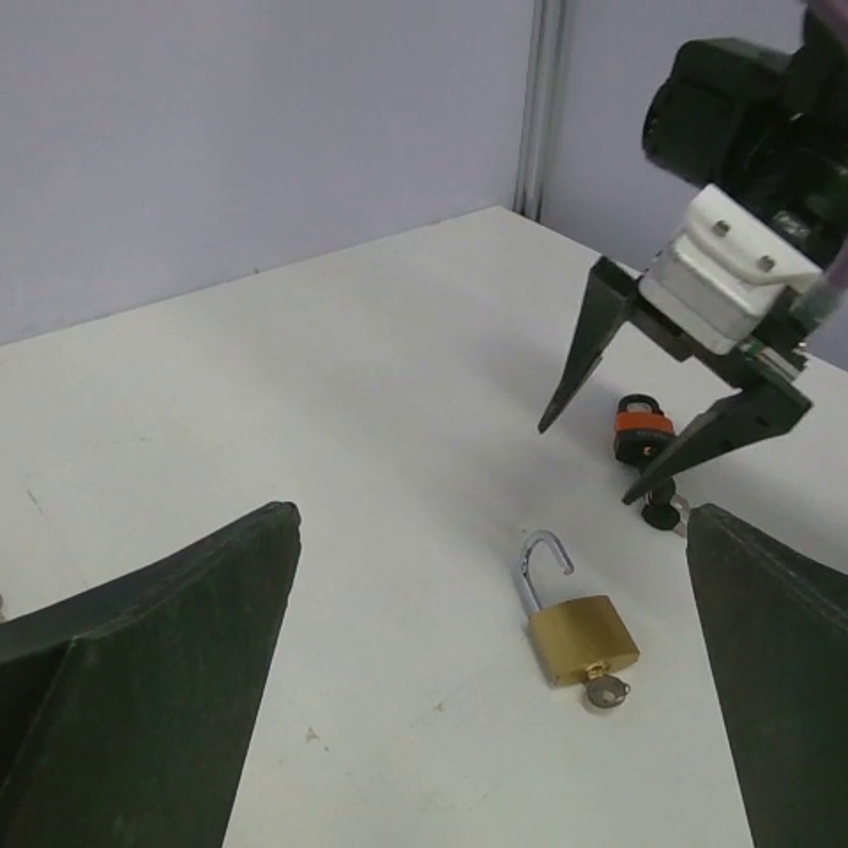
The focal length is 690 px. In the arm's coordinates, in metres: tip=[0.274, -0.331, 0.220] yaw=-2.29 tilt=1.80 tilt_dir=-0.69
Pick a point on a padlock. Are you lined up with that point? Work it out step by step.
Padlock: pixel (583, 643)
Spot straight below the gripper: below the image
Error right in the image ≈ 0.066 m
Error up in the image ≈ 0.108 m
Image right, in the arm's axes = (cos(yaw), sin(yaw)) = (cos(-2.29), sin(-2.29)) = (-0.659, -0.752)
Image up, in the arm's axes = (-sin(yaw), cos(yaw)) = (0.752, -0.659)
Move = error right × image right + error up × image up = 0.066 × (-0.659, -0.752) + 0.108 × (0.752, -0.659) = (0.038, -0.121) m
Goal = tip + move = (0.274, -0.331) + (0.038, -0.121) = (0.312, -0.452) m
Length of the move = √(0.038² + (-0.121)²) = 0.127 m
Lined up (within 0.02 m)? 0.127 ≥ 0.02, so no
